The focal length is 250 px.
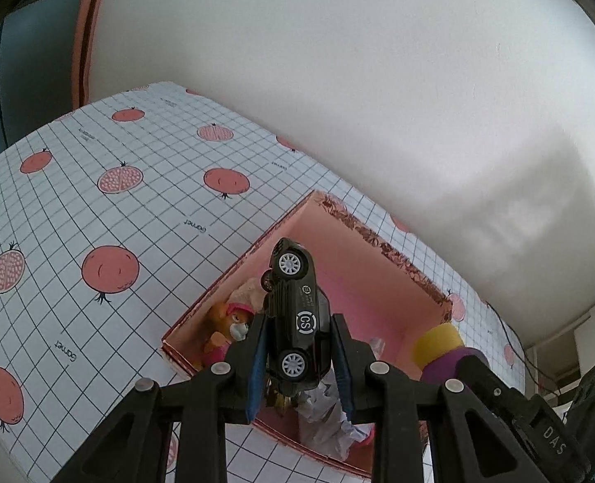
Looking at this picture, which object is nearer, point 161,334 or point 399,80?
point 161,334

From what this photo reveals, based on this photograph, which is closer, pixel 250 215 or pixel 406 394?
pixel 406 394

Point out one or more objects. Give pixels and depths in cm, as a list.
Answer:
- checked tablecloth (92, 229): 22.6 cm
- black toy car (298, 311): 10.4 cm

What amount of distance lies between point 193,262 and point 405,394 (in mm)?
251

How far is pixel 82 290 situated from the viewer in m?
0.185

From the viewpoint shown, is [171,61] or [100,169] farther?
[171,61]

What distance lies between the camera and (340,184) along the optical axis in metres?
0.478

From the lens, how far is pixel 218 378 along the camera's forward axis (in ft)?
0.226

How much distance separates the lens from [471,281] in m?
0.522

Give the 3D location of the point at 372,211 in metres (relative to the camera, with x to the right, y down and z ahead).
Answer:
(0.143, -0.059, 0.468)

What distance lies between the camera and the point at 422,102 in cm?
38.4

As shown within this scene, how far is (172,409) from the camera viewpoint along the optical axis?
0.059m

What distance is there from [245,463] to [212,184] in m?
0.346

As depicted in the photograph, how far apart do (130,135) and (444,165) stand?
58.6cm

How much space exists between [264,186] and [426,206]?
0.343m

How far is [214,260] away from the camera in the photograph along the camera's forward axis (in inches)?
10.78

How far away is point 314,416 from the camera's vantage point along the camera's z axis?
161mm

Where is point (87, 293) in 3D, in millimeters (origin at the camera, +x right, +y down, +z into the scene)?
(-211, 48, 186)
